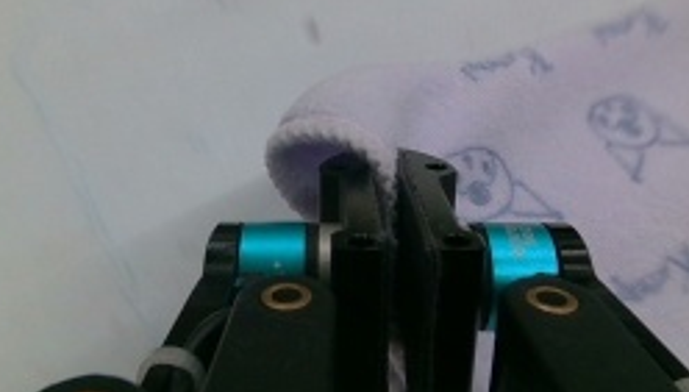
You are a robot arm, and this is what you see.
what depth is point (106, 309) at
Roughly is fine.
Approximately 155 mm

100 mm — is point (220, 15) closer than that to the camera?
No

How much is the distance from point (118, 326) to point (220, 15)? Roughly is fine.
Approximately 114 mm

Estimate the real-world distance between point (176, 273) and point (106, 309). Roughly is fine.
Approximately 20 mm

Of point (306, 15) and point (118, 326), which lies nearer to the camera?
Point (118, 326)

